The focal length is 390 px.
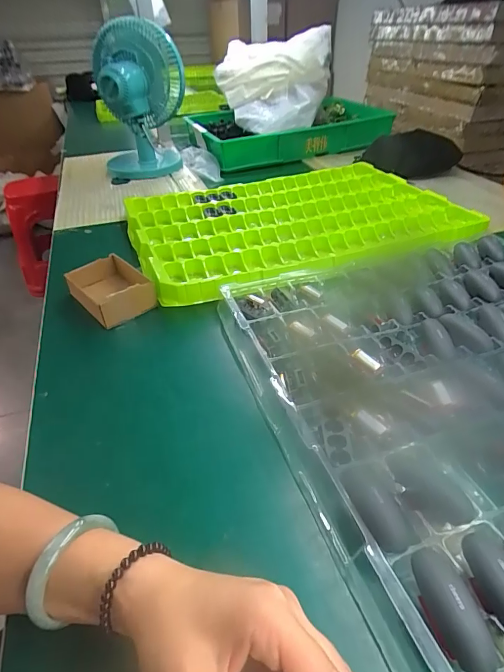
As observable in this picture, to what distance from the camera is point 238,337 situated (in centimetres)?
49.2

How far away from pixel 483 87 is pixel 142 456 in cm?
143.3

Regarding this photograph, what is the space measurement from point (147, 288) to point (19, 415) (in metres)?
1.189

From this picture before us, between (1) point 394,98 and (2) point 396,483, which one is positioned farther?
(1) point 394,98

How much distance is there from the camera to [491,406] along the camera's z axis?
364 mm

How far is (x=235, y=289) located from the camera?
1.696 ft

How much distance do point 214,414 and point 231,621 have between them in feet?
0.790

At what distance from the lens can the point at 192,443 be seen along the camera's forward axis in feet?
1.274

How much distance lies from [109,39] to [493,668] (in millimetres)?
1503

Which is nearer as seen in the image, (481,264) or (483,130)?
(481,264)

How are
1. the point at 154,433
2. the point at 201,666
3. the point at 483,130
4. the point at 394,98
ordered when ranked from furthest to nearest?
the point at 394,98 → the point at 483,130 → the point at 154,433 → the point at 201,666

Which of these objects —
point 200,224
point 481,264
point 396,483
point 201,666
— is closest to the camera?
point 201,666

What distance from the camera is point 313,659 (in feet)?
0.546

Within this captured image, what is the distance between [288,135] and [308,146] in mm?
72

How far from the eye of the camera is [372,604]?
26.7 centimetres

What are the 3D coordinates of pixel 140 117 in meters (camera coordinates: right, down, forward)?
(-0.286, -0.561, 0.997)

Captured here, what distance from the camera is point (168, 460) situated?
1.224 ft

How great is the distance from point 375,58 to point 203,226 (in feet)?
4.480

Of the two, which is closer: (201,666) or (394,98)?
(201,666)

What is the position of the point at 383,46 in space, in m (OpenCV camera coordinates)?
(0.512, -1.125, 1.508)

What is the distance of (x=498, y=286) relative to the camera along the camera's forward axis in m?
0.513

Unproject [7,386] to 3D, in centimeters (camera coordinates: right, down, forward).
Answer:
(-97.5, 20.2, 154.4)

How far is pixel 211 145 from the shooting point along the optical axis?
103.9cm
